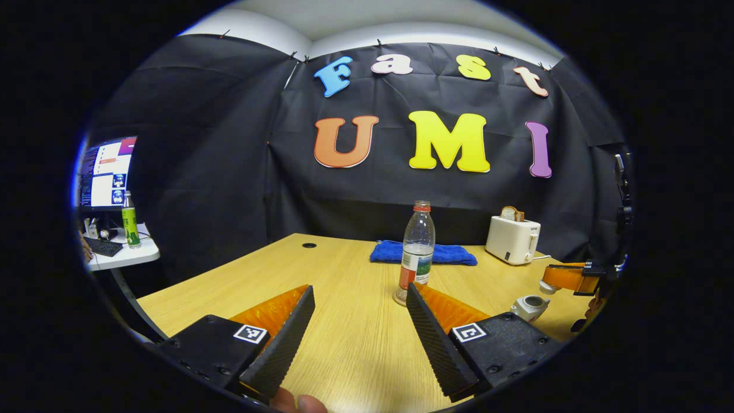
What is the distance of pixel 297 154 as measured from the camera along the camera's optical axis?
75.8 centimetres

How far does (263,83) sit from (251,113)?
0.757ft

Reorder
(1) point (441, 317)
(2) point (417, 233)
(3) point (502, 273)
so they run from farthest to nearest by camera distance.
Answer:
(3) point (502, 273) > (2) point (417, 233) > (1) point (441, 317)

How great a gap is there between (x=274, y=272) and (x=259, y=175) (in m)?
0.554

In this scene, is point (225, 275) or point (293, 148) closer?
point (225, 275)

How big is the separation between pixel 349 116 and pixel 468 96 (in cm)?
57.7

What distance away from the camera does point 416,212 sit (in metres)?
0.313

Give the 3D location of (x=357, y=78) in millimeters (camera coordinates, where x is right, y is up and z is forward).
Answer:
(-45, 754, 753)

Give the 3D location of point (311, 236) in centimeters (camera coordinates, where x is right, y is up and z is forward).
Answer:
(-23.0, -14.0, 73.3)

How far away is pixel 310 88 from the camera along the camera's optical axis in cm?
80.8

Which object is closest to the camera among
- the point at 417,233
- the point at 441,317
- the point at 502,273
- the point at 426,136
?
the point at 441,317

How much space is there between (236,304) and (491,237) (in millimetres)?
768

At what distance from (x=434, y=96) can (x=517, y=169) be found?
0.510 meters

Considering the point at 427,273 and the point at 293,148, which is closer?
the point at 427,273

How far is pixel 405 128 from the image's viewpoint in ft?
2.298

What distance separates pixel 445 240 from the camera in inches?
26.77

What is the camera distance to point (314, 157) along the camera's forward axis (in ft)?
2.484

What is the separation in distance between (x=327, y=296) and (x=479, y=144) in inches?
30.82

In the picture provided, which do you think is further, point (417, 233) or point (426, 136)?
point (426, 136)

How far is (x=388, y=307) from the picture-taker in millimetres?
295

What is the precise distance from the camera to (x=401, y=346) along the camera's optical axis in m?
0.188

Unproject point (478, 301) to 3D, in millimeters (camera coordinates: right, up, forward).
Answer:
(229, -220, 284)

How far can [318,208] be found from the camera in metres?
0.761
